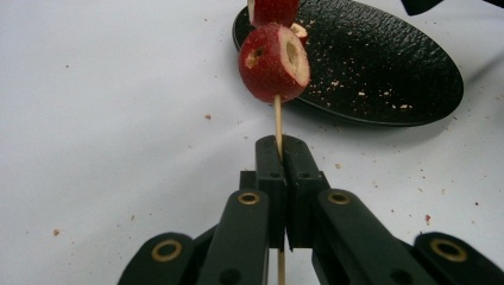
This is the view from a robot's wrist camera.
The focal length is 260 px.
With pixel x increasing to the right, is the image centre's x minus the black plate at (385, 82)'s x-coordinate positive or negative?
negative
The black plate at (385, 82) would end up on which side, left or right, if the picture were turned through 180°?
left
